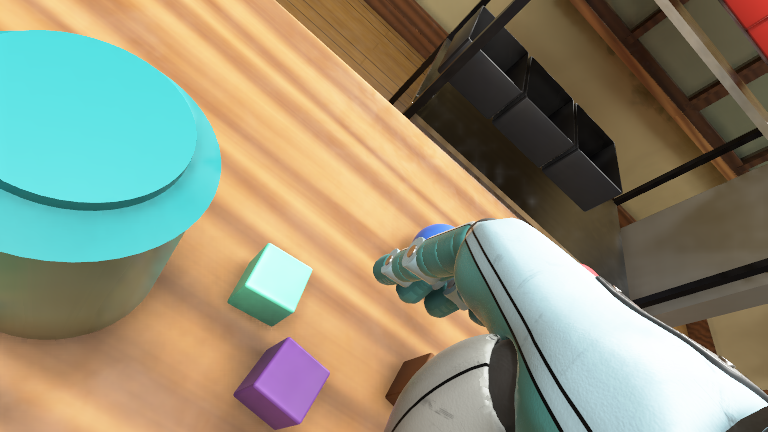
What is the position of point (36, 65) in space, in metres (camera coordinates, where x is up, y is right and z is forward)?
(0.054, -0.126, 0.149)

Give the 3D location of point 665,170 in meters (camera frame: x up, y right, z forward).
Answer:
(0.250, 1.549, 2.262)

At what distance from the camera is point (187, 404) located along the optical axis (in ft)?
0.816

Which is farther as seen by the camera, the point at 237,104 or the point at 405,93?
the point at 405,93

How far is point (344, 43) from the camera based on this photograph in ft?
5.941

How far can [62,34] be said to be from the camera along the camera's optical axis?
160 mm

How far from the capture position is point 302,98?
435 millimetres

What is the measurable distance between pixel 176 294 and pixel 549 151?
119.6 cm

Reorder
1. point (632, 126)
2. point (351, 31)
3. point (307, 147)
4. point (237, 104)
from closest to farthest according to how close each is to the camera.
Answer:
point (237, 104)
point (307, 147)
point (351, 31)
point (632, 126)

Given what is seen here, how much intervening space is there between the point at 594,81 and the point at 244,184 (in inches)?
86.17

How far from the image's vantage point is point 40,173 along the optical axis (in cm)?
13.4

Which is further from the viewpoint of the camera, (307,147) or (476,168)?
(476,168)

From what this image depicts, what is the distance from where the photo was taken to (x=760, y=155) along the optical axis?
6.629 feet

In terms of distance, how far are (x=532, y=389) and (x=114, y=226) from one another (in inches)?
5.78

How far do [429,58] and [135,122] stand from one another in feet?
5.174

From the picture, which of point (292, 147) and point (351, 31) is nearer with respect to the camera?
point (292, 147)

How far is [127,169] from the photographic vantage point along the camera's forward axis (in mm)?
151

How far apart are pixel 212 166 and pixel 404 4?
2.143 meters

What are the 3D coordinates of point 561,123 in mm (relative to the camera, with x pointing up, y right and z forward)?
(308, 592, 1371)

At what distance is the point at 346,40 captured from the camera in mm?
1831

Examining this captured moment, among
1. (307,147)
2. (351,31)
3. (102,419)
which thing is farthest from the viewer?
(351,31)

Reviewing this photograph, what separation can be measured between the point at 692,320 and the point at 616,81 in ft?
4.075

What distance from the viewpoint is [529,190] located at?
1.355 meters
